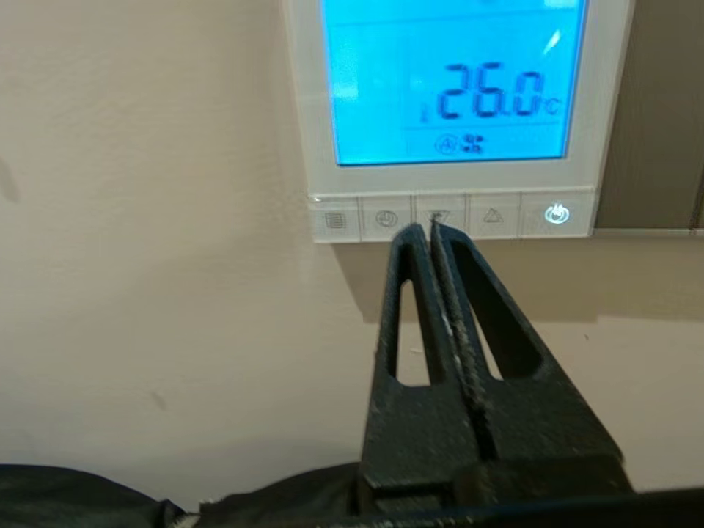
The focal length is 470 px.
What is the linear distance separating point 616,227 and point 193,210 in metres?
0.13

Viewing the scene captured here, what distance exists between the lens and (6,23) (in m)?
0.14

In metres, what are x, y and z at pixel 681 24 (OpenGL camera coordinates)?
(0.078, 0.057, -0.109)

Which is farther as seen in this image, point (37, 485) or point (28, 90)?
point (37, 485)

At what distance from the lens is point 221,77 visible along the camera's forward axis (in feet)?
0.46

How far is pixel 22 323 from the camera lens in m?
0.20

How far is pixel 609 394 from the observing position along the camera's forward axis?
0.18 m

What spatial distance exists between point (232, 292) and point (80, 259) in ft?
0.19

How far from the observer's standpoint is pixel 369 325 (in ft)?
0.59

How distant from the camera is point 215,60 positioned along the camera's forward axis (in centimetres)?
13.8

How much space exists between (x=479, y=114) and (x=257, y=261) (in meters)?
0.09

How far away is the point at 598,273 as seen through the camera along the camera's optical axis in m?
0.16

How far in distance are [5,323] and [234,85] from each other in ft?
0.47

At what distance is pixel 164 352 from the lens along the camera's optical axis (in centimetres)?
19.6

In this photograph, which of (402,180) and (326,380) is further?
(326,380)

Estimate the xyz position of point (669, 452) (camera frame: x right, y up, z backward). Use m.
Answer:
(0.136, -0.081, -0.196)

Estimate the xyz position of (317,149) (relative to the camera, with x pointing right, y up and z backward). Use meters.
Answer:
(-0.009, 0.031, -0.131)

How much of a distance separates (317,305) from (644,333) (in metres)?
0.12

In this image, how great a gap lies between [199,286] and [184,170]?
0.147 ft

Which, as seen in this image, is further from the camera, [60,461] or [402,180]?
[60,461]

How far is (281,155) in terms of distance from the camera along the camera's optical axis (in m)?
0.15
